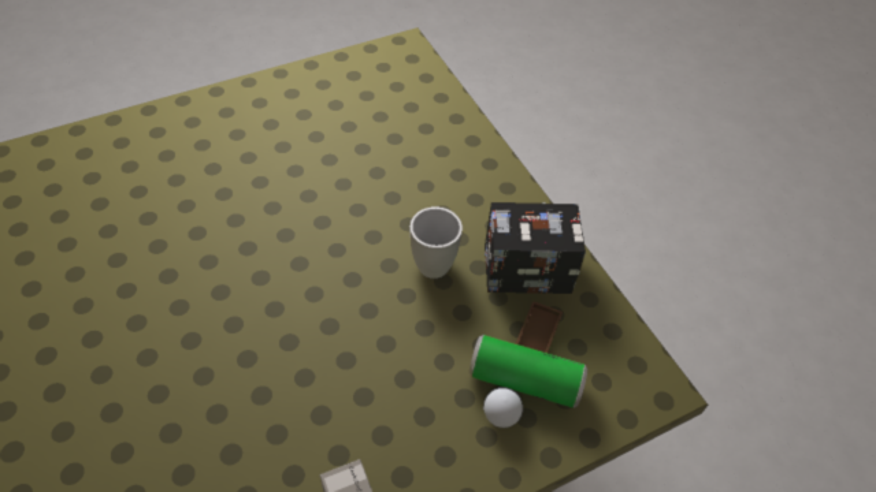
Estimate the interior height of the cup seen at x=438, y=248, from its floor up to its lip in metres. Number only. 0.082
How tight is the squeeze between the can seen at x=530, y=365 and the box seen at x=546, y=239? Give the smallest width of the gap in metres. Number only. 0.086
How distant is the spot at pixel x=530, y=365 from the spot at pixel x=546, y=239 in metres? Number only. 0.162
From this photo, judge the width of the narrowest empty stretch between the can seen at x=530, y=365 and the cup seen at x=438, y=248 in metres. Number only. 0.110
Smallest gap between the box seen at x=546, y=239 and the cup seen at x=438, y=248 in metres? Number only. 0.039
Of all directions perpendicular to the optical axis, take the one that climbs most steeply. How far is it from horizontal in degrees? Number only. 37
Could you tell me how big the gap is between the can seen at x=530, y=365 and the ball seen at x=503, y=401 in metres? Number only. 0.005
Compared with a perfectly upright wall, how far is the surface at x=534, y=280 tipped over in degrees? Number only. 0
